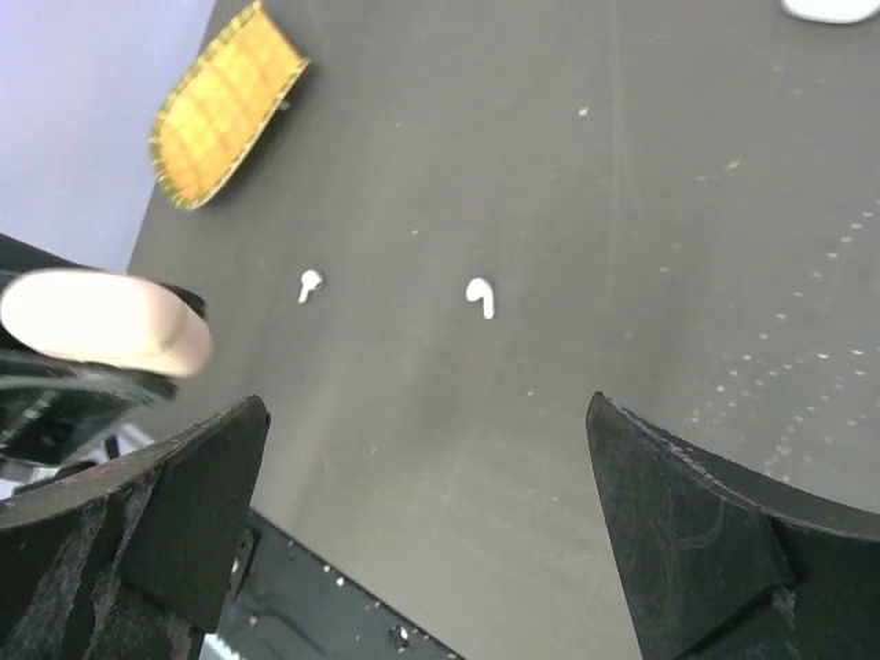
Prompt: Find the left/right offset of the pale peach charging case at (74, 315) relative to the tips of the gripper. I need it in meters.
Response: left: 0.095 m

